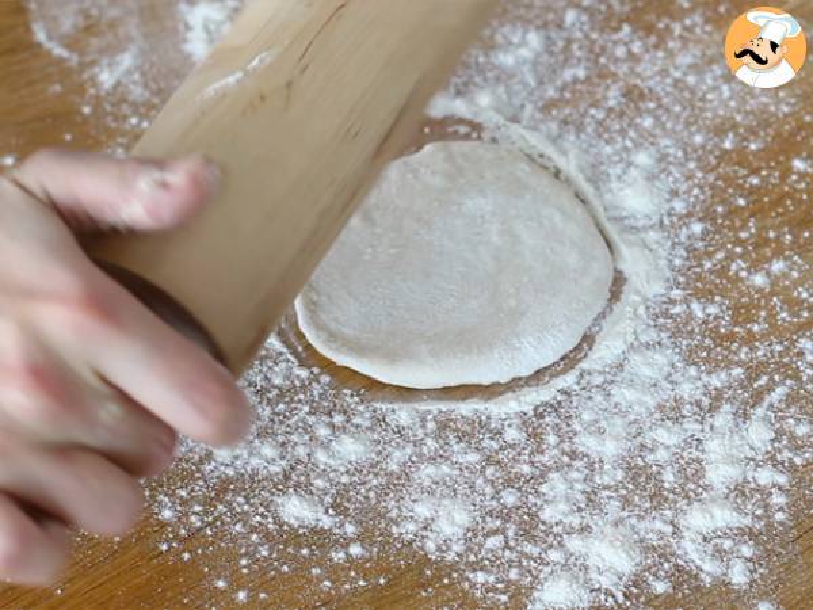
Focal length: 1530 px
Can the hand, opened 200 millimetres, get around the round dough disc? Answer yes or no.
Answer:
Yes.
How far back from the lens is the round dough disc (millimetres)? No need to be exact.
Answer:
536 millimetres.
